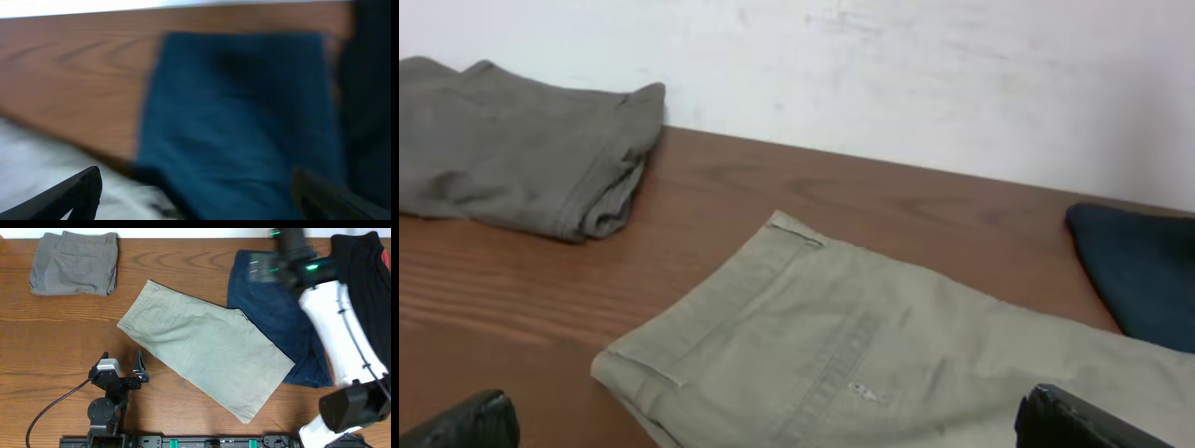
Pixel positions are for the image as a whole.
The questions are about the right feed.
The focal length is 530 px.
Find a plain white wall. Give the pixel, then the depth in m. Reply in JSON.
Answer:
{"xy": [898, 32], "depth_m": 0.547}

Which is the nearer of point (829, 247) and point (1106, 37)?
point (829, 247)

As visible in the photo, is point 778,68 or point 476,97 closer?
point 476,97

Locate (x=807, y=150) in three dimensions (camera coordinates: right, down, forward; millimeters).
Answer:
(10, -82, 604)

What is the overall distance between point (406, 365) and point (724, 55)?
0.402 m

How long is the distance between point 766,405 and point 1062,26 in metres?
0.487

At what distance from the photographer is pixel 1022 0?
0.536 metres

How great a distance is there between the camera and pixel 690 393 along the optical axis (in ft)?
0.958

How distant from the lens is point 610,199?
40.4 cm

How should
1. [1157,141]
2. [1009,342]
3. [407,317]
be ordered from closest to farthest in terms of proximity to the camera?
[407,317], [1009,342], [1157,141]

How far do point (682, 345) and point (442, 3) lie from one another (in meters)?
0.463

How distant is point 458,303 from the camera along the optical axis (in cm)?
31.3

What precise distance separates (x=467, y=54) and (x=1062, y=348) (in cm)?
62.8

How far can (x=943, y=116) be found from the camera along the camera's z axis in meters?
0.596

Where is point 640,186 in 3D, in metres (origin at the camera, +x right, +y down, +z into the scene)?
(-0.141, -0.033, 0.469)

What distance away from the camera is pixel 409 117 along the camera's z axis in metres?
0.406

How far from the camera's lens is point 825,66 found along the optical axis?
22.18 inches

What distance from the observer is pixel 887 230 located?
48.9 centimetres
